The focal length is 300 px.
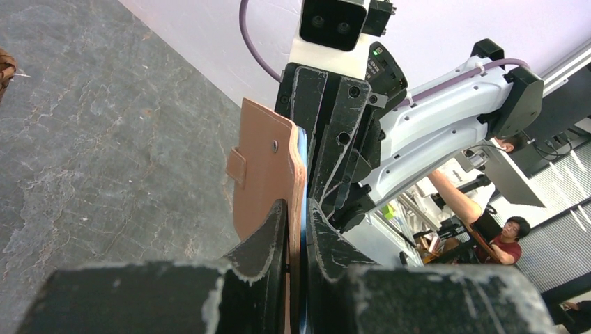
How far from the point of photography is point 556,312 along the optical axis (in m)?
3.127

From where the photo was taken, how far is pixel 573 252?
137.58 inches

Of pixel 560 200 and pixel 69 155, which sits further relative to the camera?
pixel 560 200

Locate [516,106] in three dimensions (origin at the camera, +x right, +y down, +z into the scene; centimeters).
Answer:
(27.0, -7.7, 37.3)

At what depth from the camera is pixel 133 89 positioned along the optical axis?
45.1cm

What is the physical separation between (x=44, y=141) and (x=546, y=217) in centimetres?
491.2

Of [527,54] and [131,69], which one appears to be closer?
[131,69]

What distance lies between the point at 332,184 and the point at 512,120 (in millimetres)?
325

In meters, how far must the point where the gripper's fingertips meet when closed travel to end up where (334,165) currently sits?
0.052

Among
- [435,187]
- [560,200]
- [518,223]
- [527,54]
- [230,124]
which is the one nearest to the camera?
[230,124]

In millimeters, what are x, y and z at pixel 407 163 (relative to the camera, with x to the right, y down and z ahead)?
(157, -7, 443)

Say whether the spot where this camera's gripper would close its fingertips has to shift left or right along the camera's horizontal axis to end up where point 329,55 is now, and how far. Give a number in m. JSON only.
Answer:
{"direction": "right", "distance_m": 0.023}

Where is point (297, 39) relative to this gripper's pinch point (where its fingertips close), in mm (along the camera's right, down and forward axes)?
(0, -114, 72)

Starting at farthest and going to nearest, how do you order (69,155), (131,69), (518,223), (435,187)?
1. (518,223)
2. (435,187)
3. (131,69)
4. (69,155)

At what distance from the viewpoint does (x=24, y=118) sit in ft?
0.968

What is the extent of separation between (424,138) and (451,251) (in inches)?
132.11

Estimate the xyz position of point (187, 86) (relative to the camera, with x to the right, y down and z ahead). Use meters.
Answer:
(-0.217, -0.157, 0.580)

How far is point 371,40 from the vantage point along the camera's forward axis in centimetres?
22.1

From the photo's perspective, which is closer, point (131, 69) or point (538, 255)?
point (131, 69)

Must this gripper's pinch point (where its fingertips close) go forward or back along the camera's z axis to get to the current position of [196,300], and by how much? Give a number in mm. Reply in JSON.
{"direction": "back", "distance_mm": 118}

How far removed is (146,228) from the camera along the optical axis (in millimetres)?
317

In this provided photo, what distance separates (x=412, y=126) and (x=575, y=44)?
589 millimetres

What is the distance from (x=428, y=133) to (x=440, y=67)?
377 mm

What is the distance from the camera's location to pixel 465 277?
33mm

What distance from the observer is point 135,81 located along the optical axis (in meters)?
0.469

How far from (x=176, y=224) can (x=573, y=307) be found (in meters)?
4.209

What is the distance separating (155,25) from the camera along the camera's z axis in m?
0.647
